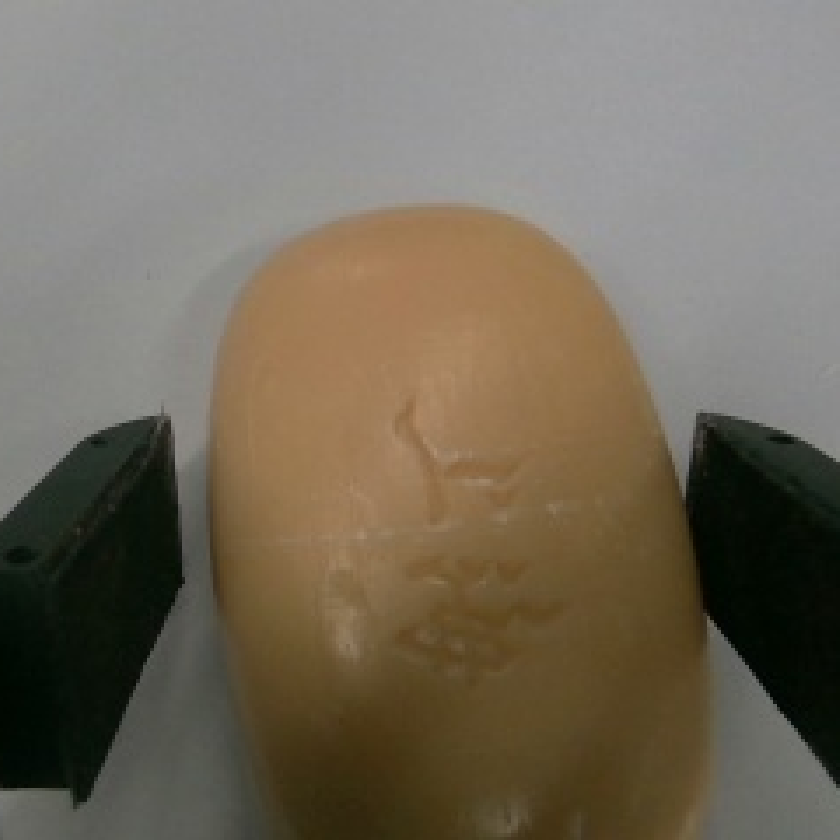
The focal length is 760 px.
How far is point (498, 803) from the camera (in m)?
0.070
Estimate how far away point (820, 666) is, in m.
0.071
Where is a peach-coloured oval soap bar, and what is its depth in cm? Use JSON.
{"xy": [460, 586], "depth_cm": 7.3}
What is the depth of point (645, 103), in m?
0.127
